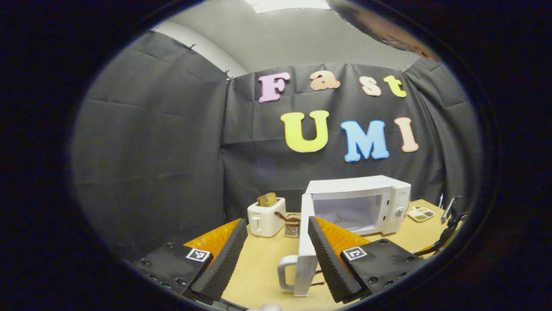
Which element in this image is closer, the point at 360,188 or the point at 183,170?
the point at 360,188

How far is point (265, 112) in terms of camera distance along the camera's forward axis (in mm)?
1057

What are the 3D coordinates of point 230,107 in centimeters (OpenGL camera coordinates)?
(-39.8, 49.7, -108.5)

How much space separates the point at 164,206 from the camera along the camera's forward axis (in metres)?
0.556

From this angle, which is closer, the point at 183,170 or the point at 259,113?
the point at 183,170

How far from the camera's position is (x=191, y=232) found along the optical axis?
65.9cm

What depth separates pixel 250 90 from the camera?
1126 millimetres

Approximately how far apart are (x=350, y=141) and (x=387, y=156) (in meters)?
0.334

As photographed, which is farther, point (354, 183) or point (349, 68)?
point (349, 68)

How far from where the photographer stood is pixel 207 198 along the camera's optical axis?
84.2 cm

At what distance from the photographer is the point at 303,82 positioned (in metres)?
1.048

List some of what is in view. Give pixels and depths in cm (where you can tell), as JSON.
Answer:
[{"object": "white toaster", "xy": [266, 216], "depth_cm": 55.9}, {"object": "metal rack", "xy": [292, 224], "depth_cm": 56.1}, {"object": "handle", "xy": [285, 272]}, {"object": "microwave", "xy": [366, 203]}]

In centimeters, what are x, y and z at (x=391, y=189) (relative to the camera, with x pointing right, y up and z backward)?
(45.0, -14.0, -38.0)

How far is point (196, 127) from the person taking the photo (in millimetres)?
826

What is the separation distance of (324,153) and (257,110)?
65.9cm

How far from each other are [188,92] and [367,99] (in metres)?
1.401

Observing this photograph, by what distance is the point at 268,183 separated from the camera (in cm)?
97.7

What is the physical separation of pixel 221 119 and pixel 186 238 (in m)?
1.053
